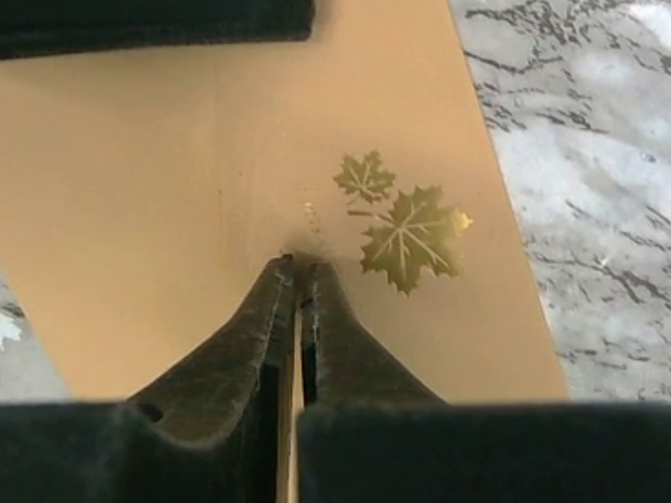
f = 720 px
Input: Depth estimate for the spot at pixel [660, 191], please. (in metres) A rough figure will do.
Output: 0.14 m
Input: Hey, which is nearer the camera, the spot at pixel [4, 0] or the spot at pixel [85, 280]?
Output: the spot at pixel [4, 0]
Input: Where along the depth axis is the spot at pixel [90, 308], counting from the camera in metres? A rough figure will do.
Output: 0.16 m
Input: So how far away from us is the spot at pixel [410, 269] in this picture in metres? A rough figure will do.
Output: 0.15 m
